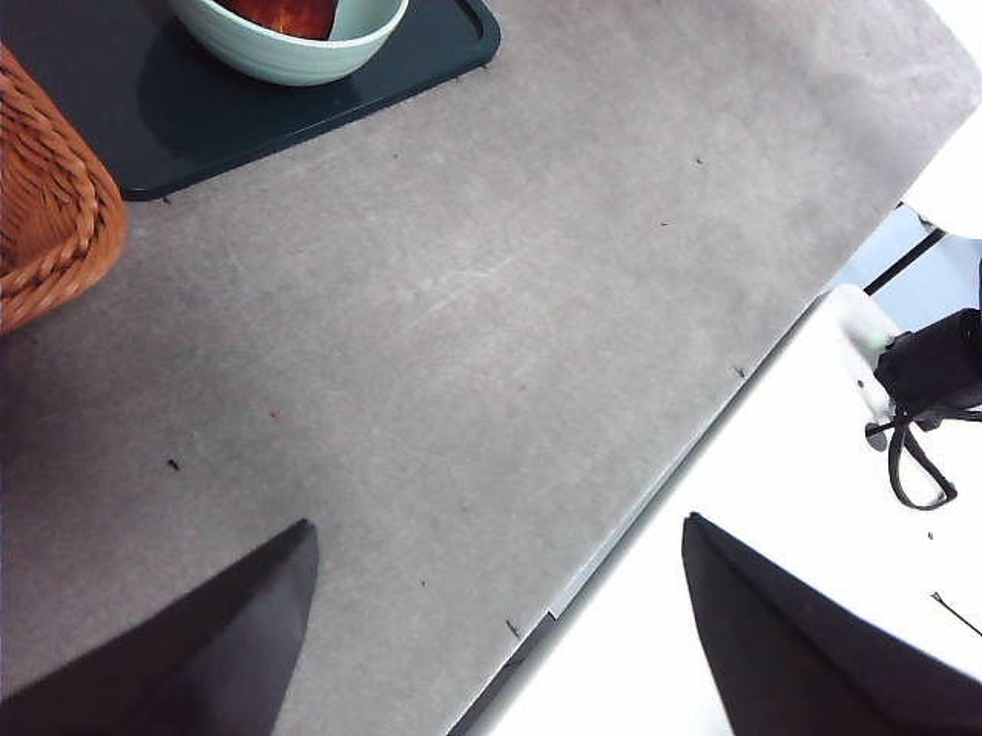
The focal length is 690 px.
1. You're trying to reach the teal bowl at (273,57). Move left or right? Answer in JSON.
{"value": "left"}
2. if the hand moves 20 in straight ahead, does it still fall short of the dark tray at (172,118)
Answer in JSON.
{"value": false}
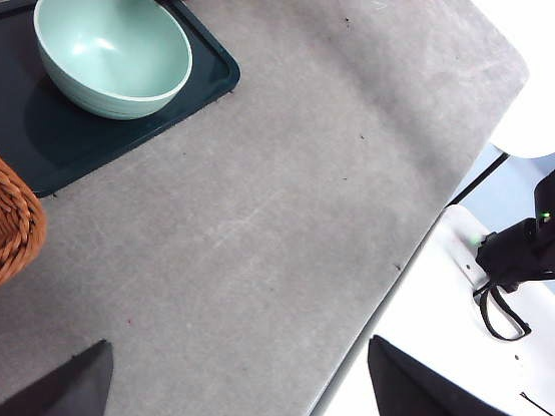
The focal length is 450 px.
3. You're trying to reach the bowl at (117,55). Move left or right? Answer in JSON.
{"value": "left"}
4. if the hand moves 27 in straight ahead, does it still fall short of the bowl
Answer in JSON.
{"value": false}
